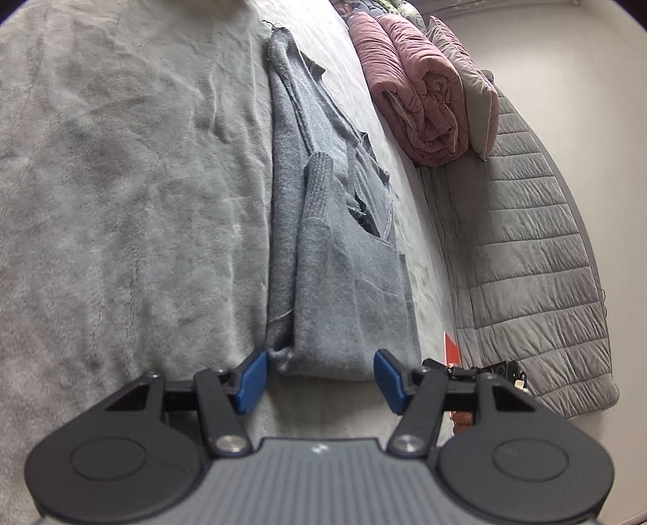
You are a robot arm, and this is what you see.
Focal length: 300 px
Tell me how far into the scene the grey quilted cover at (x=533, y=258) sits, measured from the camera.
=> 89.0 cm
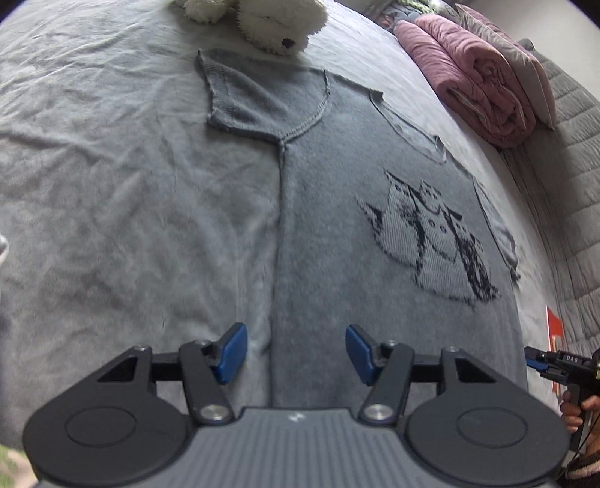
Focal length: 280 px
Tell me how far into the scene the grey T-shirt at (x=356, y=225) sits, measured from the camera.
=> 23.4 cm
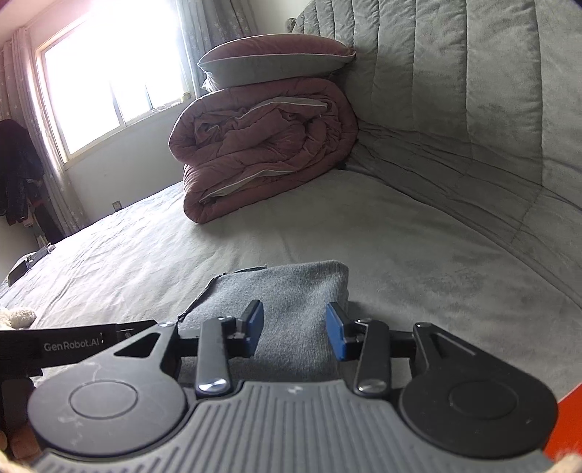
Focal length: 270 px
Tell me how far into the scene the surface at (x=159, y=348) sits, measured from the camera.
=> 6.9 cm
